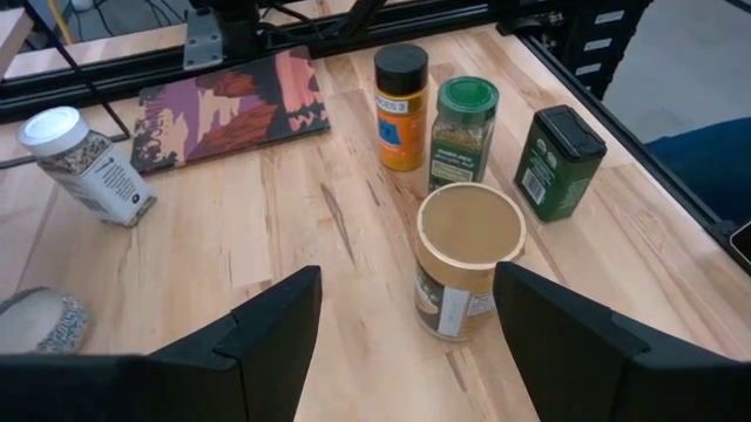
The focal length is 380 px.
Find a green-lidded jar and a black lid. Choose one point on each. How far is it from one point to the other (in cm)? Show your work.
Green-lidded jar: at (467, 94), depth ≈ 27.7 cm
Black lid: at (400, 58), depth ≈ 30.4 cm
Gap across the image ≈ 6.0 cm
Depth gap = 30.4 - 27.7 = 2.7 cm
Distance = √(gap across the image² + depth gap²) = √(6.0² + 2.7²) = 6.6 cm
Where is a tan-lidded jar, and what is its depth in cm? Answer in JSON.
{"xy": [471, 218], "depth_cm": 21.3}
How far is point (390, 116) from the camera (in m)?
0.328
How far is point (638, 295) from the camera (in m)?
0.287
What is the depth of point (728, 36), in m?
1.777
